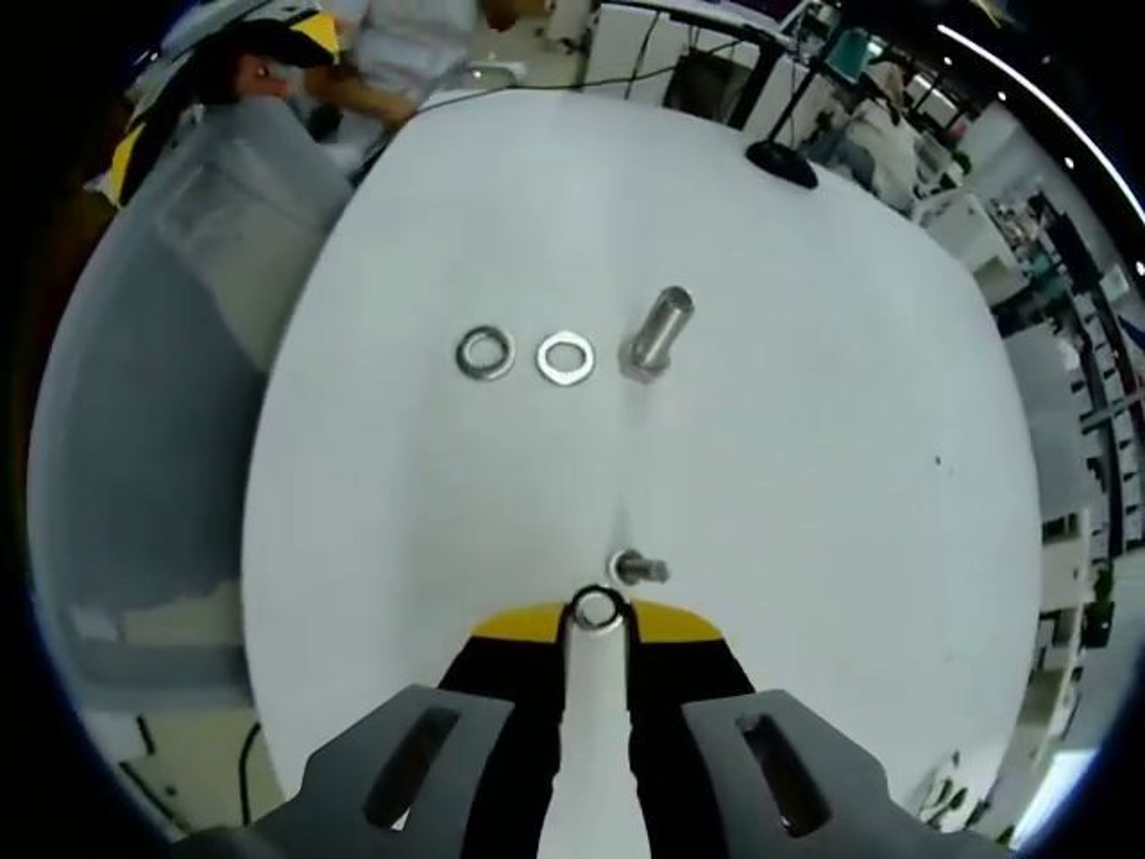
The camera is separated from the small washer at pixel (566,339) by 23.1 cm.
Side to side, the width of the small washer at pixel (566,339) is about 3.5 cm.
